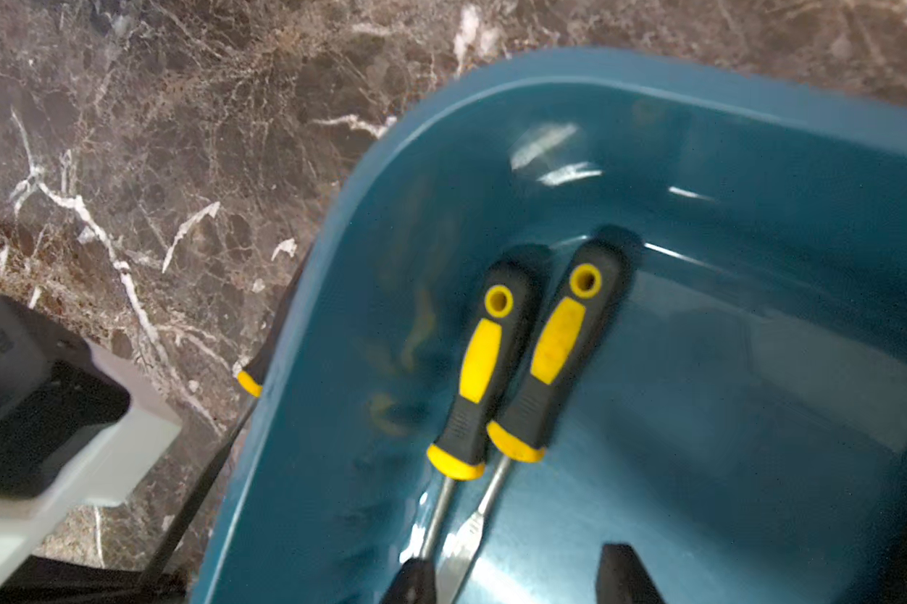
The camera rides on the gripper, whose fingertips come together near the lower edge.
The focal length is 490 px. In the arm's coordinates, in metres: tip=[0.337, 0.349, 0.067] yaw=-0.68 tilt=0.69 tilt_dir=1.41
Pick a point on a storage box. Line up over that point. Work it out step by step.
Storage box: at (790, 121)
Where the gripper would land: (566, 520)
Gap right in the image ≈ 0.051 m
Gap up in the image ≈ 0.075 m
Image right, in the arm's axes = (cos(yaw), sin(yaw)) = (cos(-0.68), sin(-0.68)) = (0.778, -0.629)
Image up, in the arm's axes = (-sin(yaw), cos(yaw)) = (0.629, 0.778)
Move = gap right × image right + gap up × image up = 0.051 × (0.778, -0.629) + 0.075 × (0.629, 0.778) = (0.087, 0.026) m
Goal = tip + move = (0.337, 0.349) + (0.087, 0.026) = (0.424, 0.375) m
Length of the move = √(0.087² + 0.026²) = 0.091 m
Lined up before the move (within 0.02 m)? 0.091 ≥ 0.02, so no
